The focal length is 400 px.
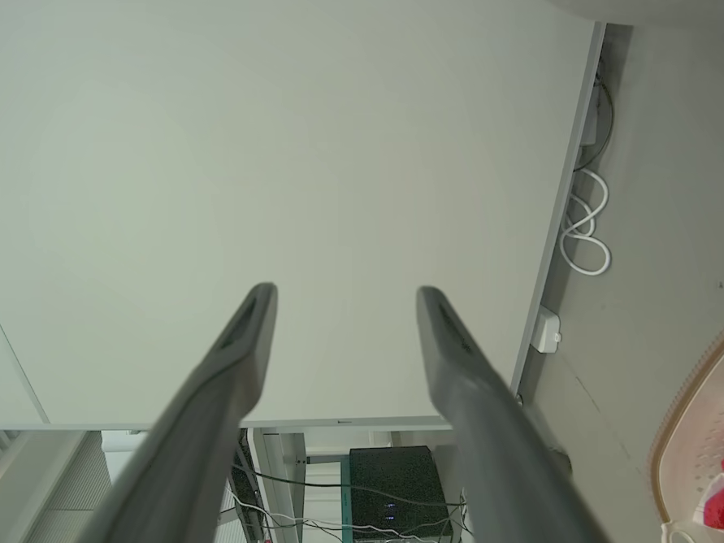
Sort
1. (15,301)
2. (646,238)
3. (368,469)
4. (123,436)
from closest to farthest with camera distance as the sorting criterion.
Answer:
(646,238)
(15,301)
(123,436)
(368,469)

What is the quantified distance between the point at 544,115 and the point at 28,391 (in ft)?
4.14

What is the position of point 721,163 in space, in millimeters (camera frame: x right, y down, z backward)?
(462, -139, -505)

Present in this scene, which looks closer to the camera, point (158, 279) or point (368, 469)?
point (158, 279)

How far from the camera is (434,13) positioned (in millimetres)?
601

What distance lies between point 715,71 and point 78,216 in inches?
39.87

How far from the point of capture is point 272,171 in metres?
0.70

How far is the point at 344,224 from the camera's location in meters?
0.76

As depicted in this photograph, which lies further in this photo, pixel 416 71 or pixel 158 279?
pixel 158 279

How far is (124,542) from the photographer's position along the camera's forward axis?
1.98 inches

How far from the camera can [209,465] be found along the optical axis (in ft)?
0.22

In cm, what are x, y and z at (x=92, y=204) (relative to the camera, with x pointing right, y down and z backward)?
(-49.0, -12.2, -69.7)

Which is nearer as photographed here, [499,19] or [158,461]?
[158,461]

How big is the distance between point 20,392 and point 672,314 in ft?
4.39

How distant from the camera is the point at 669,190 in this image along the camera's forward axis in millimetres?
591

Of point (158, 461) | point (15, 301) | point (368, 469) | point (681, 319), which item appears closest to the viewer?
point (158, 461)

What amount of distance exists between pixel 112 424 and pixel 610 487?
112.3 centimetres

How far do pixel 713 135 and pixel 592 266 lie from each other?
1.032ft

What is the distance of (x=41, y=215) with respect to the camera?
2.288 ft

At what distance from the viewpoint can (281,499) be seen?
1.19m

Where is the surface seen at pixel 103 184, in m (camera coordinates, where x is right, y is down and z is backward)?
(-0.459, -0.154, -0.684)

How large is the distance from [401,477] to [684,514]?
5.890ft

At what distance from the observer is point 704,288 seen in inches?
21.10
